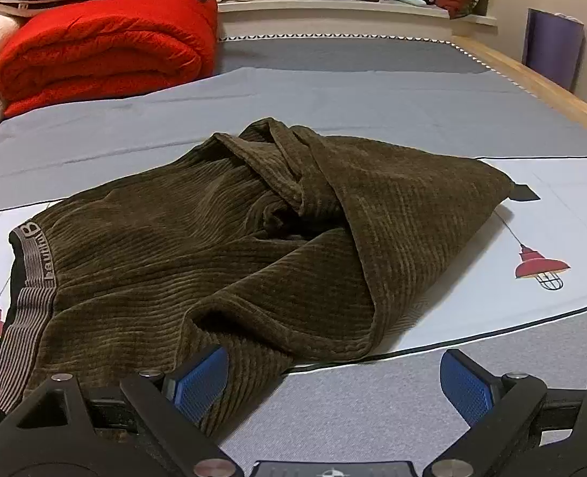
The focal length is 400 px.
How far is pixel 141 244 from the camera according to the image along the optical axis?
42.0 cm

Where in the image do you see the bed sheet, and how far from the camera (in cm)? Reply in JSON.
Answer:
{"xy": [579, 231], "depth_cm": 43.7}

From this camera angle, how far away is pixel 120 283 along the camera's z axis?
0.370 m

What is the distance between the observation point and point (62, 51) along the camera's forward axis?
75.1 centimetres

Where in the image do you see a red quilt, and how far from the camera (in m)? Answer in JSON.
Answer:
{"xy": [106, 42], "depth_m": 0.756}

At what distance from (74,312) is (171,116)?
1.681 ft

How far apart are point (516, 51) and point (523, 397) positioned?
1703mm

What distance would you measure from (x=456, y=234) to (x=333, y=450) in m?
0.228

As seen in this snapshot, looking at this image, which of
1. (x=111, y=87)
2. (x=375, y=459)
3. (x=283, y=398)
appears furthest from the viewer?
(x=111, y=87)

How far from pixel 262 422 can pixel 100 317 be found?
7.14 inches

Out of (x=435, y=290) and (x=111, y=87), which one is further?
(x=111, y=87)

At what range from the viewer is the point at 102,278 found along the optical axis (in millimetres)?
372

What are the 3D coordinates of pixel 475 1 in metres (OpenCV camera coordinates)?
(0.666, -0.924, 1.222)

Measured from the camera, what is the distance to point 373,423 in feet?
0.869

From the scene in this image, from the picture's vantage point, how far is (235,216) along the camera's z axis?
42.7cm

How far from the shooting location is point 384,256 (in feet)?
1.062

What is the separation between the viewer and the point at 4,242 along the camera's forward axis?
18.07 inches

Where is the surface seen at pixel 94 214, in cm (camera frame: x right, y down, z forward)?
(-24.9, -3.2, 45.7)

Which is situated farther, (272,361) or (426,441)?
(272,361)
